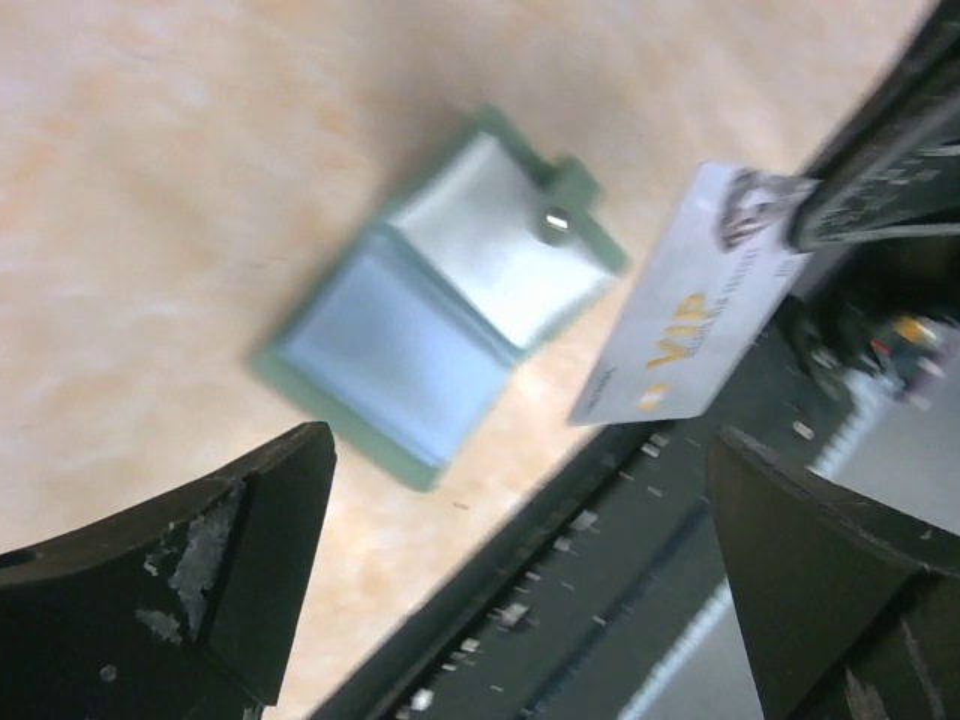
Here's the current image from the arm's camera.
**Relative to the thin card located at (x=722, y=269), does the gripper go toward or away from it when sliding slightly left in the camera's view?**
Away from

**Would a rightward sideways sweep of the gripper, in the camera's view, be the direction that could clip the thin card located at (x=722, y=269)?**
Yes

